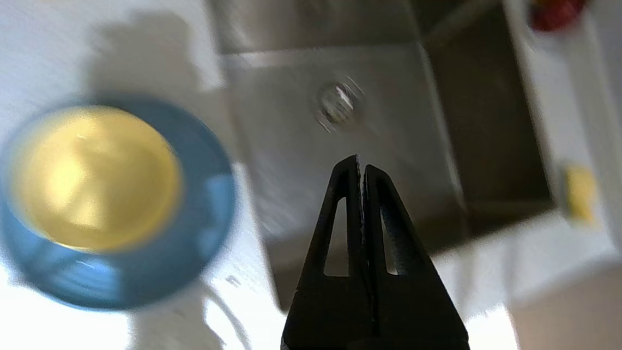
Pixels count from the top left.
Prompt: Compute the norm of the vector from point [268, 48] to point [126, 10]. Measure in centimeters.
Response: Approx. 27.4 centimeters

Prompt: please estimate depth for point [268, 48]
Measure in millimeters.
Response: Approx. 622 millimeters

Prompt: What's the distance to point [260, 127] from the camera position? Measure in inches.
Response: Approx. 25.2 inches

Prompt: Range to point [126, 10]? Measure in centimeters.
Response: Approx. 38.0 centimeters

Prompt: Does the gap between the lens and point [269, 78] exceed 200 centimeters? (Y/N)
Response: N

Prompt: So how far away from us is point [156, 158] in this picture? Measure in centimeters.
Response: Approx. 33.1 centimeters

